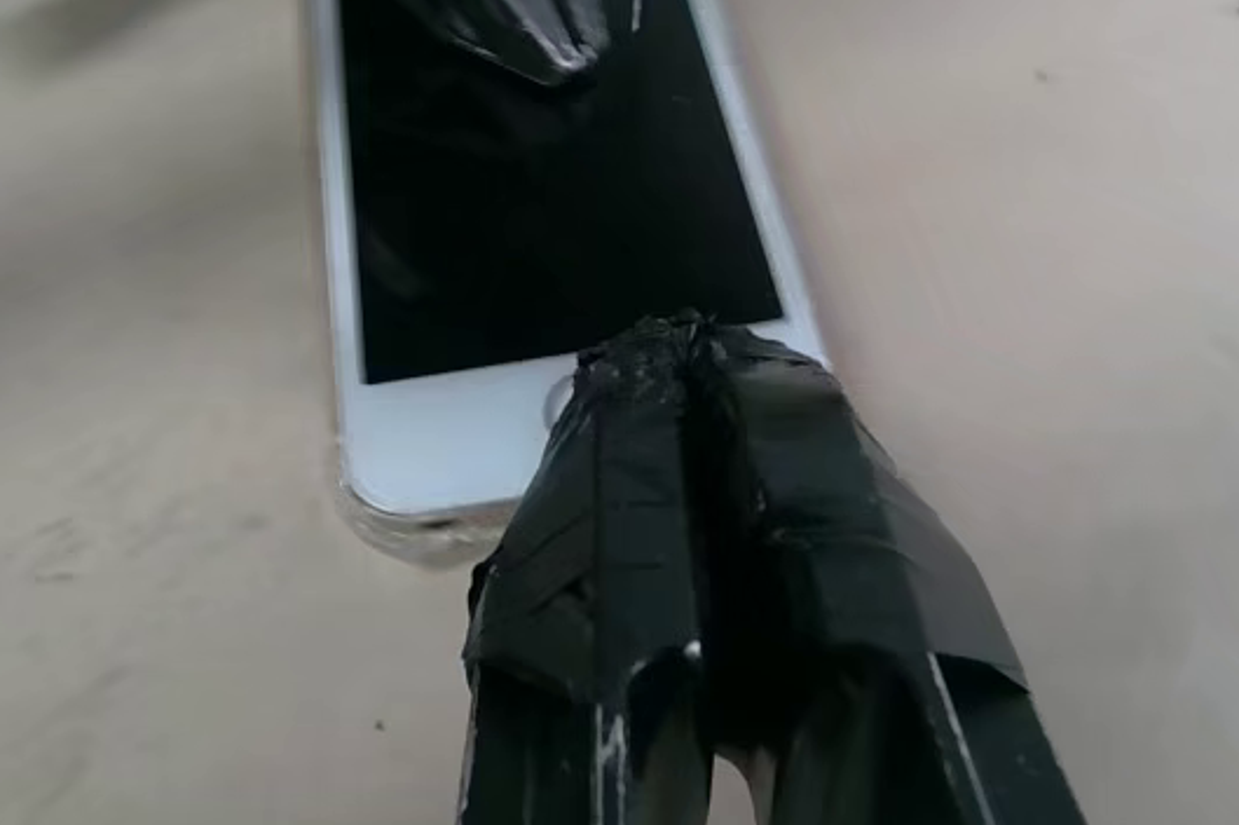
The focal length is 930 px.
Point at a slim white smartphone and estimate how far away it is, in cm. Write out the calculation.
Location: (439, 291)
Edges: (324, 196), (740, 73)
Size in the image = sqrt((740 - 324)^2 + (196 - 73)^2) = 434 px
Physical size: about 5.6 cm
Distance = focal length * physical size / size in the image = 930 * 5.6 / 434 = 12.0 cm
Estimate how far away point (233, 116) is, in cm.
12.2
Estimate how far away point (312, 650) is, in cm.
10.0
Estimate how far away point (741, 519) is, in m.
0.064
